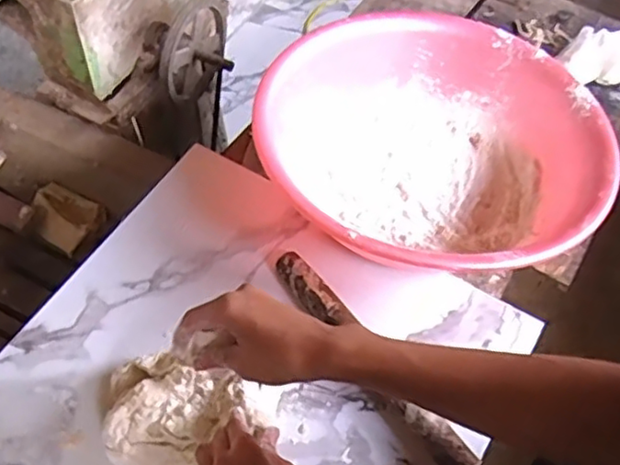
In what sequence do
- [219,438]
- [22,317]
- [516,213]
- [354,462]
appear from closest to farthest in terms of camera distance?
[219,438]
[354,462]
[516,213]
[22,317]

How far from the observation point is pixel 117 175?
1.12 m

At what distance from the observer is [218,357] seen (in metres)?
0.53

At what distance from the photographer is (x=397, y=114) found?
0.92m

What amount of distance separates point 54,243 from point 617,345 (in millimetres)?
1521

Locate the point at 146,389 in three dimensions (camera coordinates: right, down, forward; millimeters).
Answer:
(-162, 155, 623)

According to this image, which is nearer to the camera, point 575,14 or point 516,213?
point 516,213

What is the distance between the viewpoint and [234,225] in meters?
0.82

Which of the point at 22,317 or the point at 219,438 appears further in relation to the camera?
the point at 22,317

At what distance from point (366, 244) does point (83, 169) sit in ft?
2.30

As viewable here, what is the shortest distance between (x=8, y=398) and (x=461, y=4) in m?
0.91

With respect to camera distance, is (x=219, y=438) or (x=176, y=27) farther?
(x=176, y=27)

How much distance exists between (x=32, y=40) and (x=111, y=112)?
186mm

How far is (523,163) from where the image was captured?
0.88 m

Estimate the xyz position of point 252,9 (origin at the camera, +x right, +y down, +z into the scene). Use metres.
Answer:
(-0.207, -0.786, 2.281)

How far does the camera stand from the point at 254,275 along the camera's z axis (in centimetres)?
77.0

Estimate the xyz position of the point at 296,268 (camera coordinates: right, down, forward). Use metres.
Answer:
(-0.017, 0.043, 0.754)

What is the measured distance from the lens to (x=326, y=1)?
2367 mm

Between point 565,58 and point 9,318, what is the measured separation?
101.3cm

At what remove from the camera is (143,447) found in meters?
0.61

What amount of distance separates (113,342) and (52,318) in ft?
0.26

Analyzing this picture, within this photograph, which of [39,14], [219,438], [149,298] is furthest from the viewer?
[39,14]

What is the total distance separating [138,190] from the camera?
3.678 feet
